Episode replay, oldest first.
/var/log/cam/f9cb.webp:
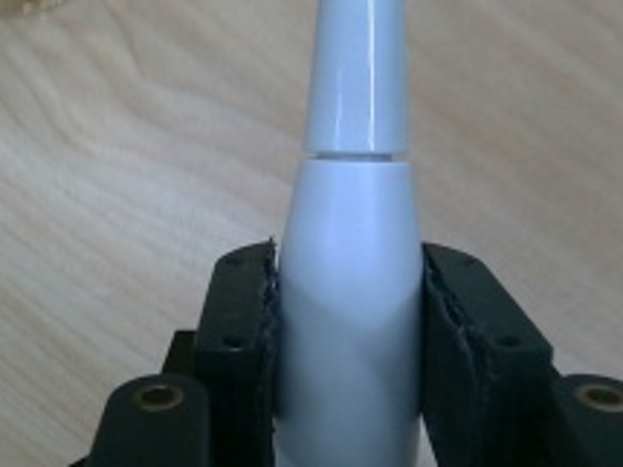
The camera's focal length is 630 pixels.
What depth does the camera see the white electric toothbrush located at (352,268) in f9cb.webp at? The depth is 8.6 cm.
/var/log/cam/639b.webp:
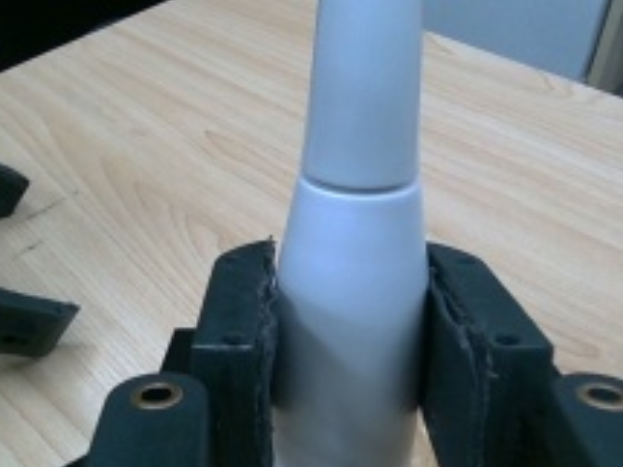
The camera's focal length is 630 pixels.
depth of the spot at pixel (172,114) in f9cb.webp I'd say 18.6 cm.
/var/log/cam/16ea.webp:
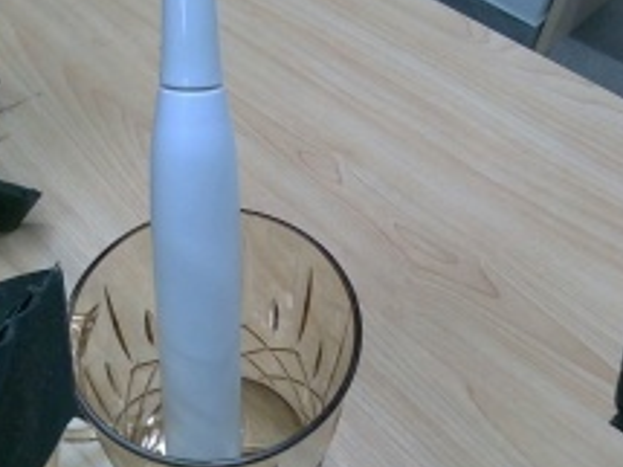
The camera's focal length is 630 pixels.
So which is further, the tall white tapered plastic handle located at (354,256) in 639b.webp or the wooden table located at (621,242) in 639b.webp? That would be the wooden table.
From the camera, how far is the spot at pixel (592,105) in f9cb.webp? Close to 19.1 cm.
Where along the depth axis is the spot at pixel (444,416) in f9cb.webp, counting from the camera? The spot at pixel (444,416) in f9cb.webp sits about 8.5 cm away.
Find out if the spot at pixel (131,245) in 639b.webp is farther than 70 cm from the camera No
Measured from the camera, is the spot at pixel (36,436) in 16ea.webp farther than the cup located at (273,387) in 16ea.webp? No
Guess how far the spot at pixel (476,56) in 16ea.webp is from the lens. Roughly 42.0 cm.
